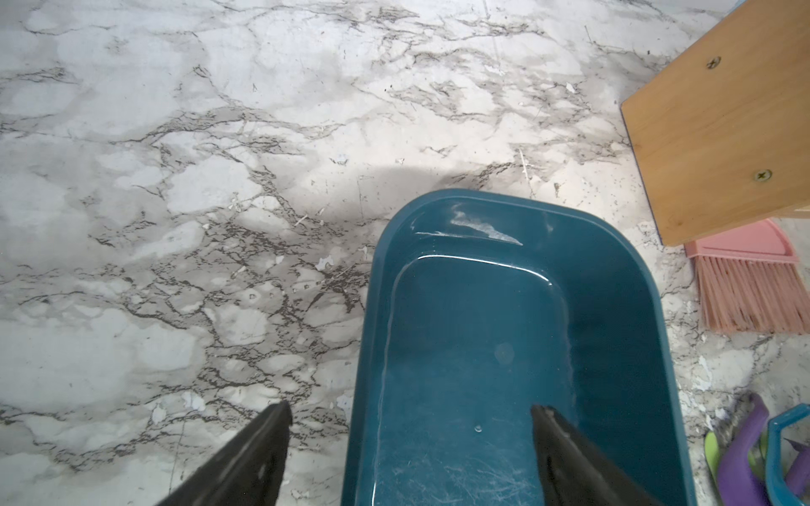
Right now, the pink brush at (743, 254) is 14.1 inches from the gripper tips.
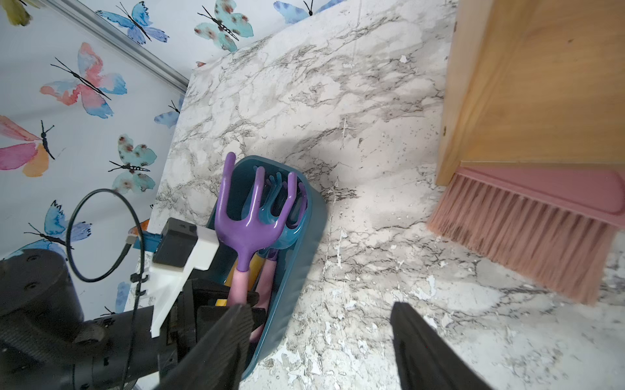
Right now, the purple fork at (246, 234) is 5.7 inches from the gripper tips.
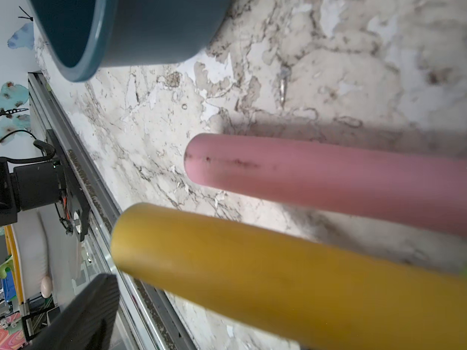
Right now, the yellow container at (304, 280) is 1.8 inches from the gripper tips.
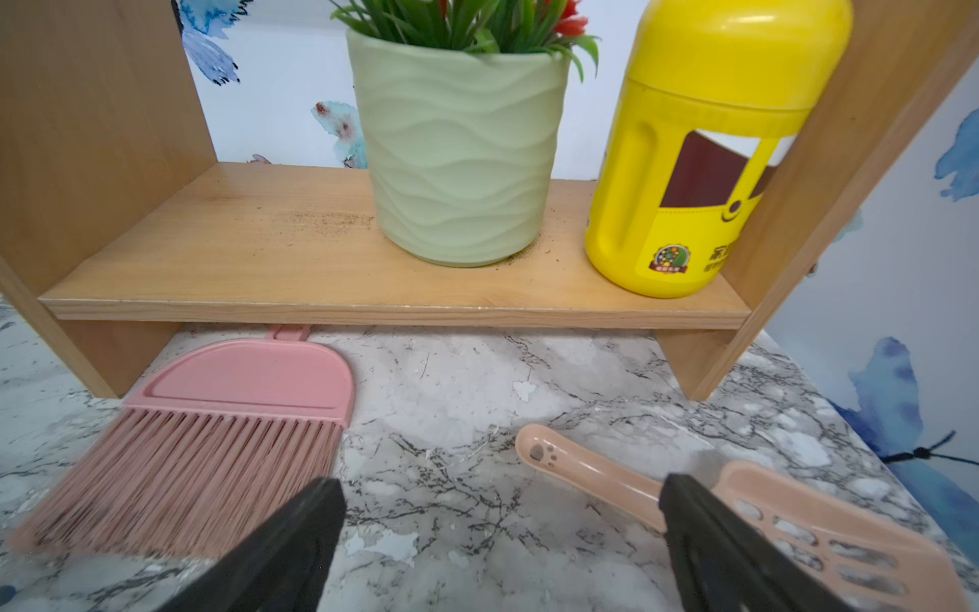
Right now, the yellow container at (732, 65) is 6.1 inches from the gripper tips.
